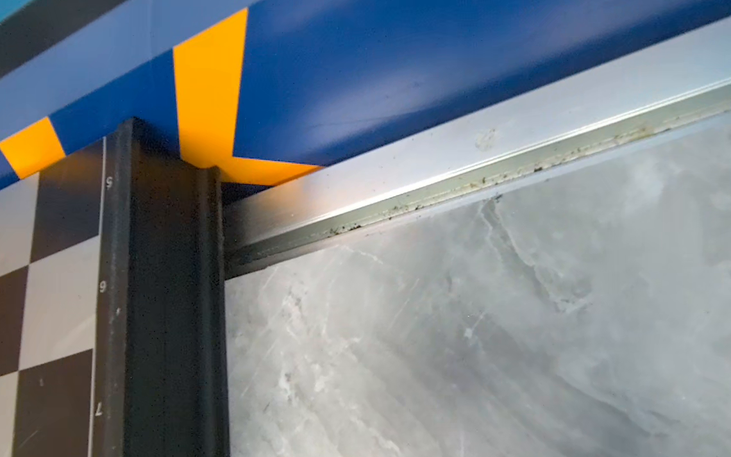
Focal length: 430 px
Operator: Estimate depth: the spot at pixel x=215, y=275. (Unit: meters)
Robot: The spot at pixel x=215, y=275 sits about 0.175 m away.
Operator: How far away does the metal wall rail at x=554, y=136 sit from the point where this was shot? (Unit: meters)
Robot: It's roughly 0.146 m from the lens.
Operator: How far off is the spot at pixel x=331, y=400 from whoever took this picture? (Unit: meters)
Robot: I'd estimate 0.140 m.
Operator: Please give distance of the metal wall rail at x=554, y=136 from the spot at pixel x=681, y=207. (Unit: meters)
Robot: That's roughly 0.050 m.
Operator: depth of the spot at pixel x=245, y=240
(Unit: meters)
Robot: The camera is 0.200 m from the spot at pixel x=245, y=240.
Operator: Which of these two is further from the camera: the spot at pixel x=311, y=178, the spot at pixel x=179, y=331?
Robot: I think the spot at pixel x=311, y=178.
Operator: Between the spot at pixel x=179, y=331 and the spot at pixel x=245, y=240, how far is it? (Unit: meters)
Robot: It comes to 0.053 m.
Operator: For this photo, is the spot at pixel x=681, y=207 or the spot at pixel x=303, y=438 closer to the camera?
Robot: the spot at pixel x=681, y=207
